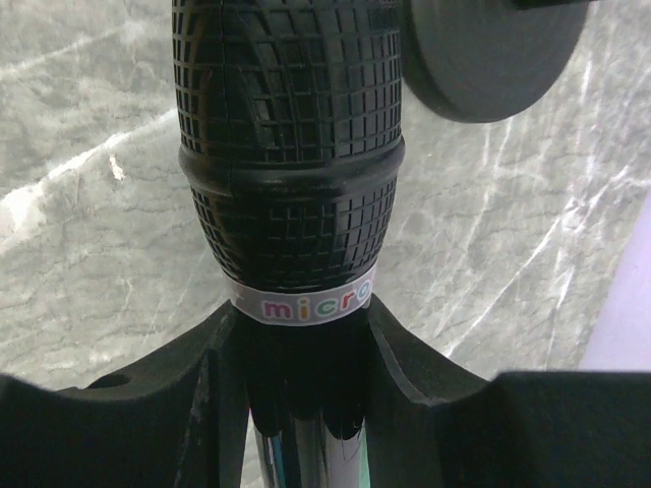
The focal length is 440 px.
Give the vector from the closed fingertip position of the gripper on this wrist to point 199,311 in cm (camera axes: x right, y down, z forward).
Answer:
(-4.5, 0.9, 2.8)

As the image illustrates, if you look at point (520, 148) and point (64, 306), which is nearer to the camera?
point (64, 306)

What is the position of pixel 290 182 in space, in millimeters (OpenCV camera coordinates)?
(-7, -12, 83)

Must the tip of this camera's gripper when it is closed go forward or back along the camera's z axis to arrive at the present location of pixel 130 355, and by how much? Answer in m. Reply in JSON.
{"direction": "forward", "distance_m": 0.021}

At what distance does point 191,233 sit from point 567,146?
216 mm

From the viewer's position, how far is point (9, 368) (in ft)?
0.49

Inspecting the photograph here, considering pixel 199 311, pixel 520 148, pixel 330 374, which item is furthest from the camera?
pixel 520 148

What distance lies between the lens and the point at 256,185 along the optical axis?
3.29 inches

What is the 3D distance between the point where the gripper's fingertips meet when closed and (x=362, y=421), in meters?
0.04

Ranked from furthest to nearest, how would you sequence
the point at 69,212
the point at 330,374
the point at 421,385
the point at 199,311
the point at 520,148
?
the point at 520,148
the point at 199,311
the point at 69,212
the point at 330,374
the point at 421,385

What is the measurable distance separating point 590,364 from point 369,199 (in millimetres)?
375

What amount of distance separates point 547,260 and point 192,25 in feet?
0.88

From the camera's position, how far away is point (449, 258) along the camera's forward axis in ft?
0.78

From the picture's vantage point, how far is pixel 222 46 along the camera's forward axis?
75 millimetres

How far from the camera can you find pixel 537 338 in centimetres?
30.5

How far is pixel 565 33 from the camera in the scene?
202 millimetres

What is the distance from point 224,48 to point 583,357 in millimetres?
408

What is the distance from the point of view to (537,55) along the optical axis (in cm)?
19.9

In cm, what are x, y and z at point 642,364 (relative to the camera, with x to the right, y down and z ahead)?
(24.9, 9.5, 34.3)

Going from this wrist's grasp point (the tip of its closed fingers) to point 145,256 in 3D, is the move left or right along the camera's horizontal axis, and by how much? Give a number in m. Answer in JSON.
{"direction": "left", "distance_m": 0.060}

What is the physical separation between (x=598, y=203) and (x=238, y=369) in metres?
0.28

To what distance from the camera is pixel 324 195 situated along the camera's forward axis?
0.09 m

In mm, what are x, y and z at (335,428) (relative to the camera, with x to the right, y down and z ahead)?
(3, 50, 121)

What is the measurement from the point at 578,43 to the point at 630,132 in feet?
0.28

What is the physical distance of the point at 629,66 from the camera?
0.844 ft

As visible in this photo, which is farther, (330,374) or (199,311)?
(199,311)

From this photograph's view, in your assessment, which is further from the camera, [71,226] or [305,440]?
[71,226]
